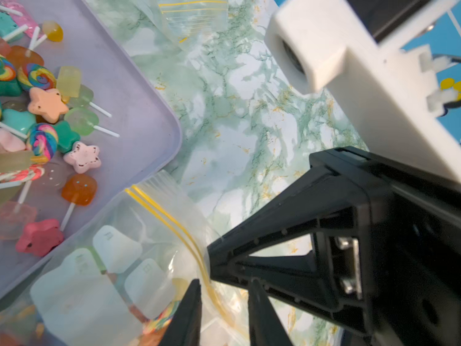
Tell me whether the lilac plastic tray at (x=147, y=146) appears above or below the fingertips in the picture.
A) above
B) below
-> A) above
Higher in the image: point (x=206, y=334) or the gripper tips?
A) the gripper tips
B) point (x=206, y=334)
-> A) the gripper tips
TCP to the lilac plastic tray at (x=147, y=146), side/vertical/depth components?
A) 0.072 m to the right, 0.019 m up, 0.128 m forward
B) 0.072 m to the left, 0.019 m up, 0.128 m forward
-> B) 0.072 m to the left, 0.019 m up, 0.128 m forward
